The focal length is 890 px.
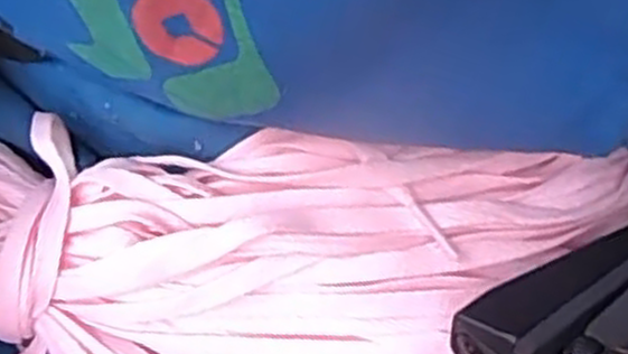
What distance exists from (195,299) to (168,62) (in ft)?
0.24

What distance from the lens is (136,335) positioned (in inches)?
11.04

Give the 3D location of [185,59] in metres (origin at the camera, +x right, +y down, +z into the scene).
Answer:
(-0.036, -0.032, 0.246)

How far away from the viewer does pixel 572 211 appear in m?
0.28

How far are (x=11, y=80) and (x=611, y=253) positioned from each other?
0.694 feet

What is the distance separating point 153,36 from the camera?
0.24 metres

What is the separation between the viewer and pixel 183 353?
0.921 feet

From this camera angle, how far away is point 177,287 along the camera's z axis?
0.27 metres

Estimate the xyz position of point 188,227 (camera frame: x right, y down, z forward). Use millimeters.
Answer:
(-39, 16, 273)

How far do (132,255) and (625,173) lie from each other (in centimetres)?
16.1

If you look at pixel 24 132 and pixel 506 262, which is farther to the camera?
pixel 24 132

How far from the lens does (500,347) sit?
0.791ft

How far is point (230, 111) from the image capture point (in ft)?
0.85

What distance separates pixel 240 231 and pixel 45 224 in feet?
0.21

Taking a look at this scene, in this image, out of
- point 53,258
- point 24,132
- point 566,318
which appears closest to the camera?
point 566,318

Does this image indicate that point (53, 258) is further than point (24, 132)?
No

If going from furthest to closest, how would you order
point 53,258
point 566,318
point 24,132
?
point 24,132 > point 53,258 > point 566,318

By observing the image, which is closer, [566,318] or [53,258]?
[566,318]

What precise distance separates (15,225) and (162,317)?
2.20 inches

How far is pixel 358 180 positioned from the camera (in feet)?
0.91

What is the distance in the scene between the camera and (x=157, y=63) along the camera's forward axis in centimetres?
25.2

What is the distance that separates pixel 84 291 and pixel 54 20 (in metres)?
0.08

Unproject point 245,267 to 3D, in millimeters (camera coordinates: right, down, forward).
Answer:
(-21, 27, 271)
